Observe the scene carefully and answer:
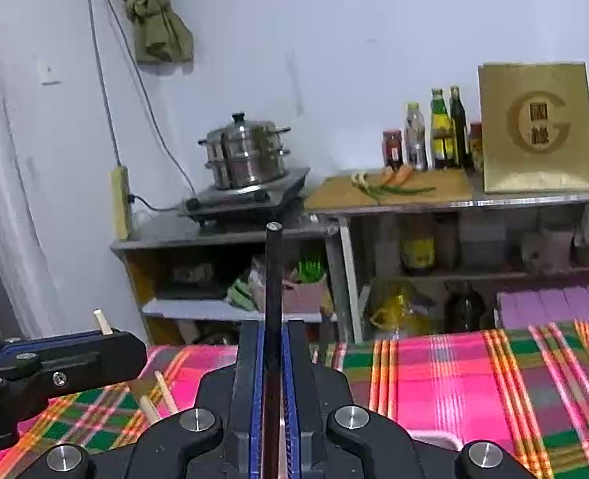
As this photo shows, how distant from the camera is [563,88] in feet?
2.687

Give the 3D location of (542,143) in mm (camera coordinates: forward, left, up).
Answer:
(890, -599, 224)

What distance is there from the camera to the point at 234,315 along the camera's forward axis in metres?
1.301

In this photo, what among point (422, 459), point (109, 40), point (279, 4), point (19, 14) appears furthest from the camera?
point (279, 4)

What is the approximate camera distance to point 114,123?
51.42 inches

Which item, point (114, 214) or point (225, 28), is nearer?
point (114, 214)

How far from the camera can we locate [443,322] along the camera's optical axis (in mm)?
1501

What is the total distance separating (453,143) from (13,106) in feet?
4.410

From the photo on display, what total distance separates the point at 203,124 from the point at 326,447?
5.431 ft

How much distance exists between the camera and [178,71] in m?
1.571

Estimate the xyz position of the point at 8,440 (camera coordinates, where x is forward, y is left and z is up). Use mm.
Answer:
(83, 71, -52)

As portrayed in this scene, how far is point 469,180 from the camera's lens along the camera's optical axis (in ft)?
3.697

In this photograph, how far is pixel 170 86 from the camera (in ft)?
5.250

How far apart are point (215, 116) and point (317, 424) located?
1624 mm

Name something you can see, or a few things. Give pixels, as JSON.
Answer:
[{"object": "black chopstick", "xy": [271, 387]}]

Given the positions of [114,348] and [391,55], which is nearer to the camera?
[114,348]

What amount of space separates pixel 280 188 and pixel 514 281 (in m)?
0.850

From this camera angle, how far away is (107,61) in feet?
4.162
